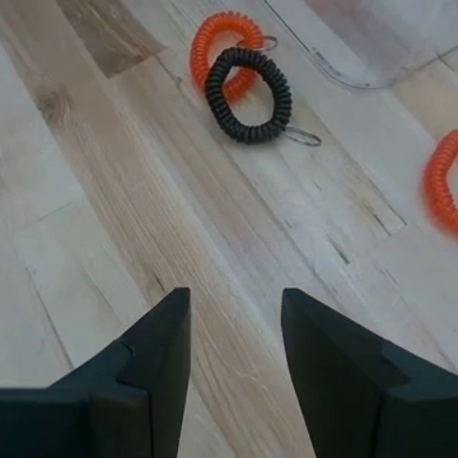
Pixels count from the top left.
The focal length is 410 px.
The arm's lateral step to align the jaws with the black keychain near (249, 94) is 1.9 cm right.
The approach depth from the fingertips to the black keychain near (249, 94) is about 15.2 cm.
